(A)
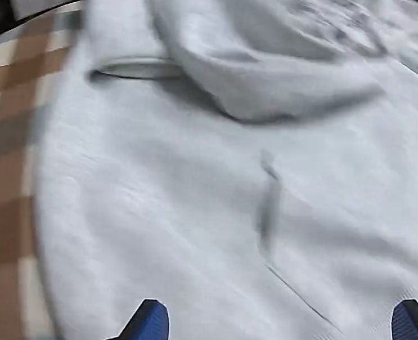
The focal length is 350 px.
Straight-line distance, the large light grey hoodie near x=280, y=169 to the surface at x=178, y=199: 8.4 centimeters.
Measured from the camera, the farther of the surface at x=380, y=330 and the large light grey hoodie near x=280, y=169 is the large light grey hoodie near x=280, y=169.
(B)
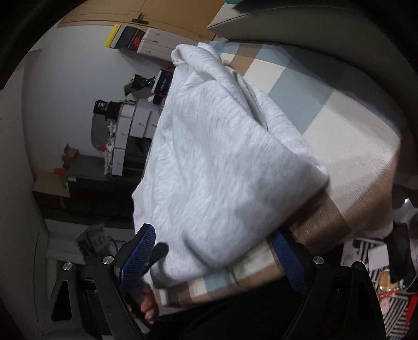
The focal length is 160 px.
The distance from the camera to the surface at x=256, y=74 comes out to 12.9 centimeters.
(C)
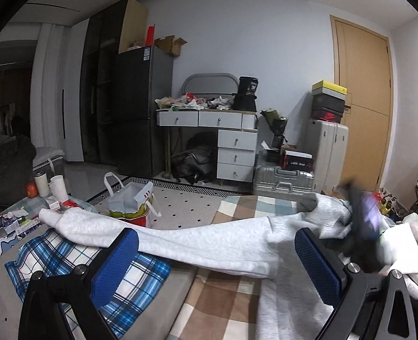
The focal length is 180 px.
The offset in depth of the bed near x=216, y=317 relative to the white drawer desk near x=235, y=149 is -131.0 centimeters.
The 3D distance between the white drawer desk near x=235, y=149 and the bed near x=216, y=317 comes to 138.1 centimeters.
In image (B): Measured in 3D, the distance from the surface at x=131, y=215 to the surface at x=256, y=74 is 261.7 centimeters.
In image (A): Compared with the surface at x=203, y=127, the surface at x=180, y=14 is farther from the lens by 8.8 centimeters.
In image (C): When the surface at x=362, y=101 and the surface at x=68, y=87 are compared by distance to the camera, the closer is the surface at x=362, y=101.
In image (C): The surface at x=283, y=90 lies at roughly 162.4 centimeters from the camera.
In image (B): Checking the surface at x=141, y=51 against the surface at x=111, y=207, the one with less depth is the surface at x=141, y=51.
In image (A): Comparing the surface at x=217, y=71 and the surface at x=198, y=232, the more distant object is the surface at x=217, y=71.
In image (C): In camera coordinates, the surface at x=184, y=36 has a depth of 169.6 centimeters.
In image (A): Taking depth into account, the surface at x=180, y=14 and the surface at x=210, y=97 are 13.4 centimeters apart.
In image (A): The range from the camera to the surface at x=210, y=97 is 33.7 centimeters.
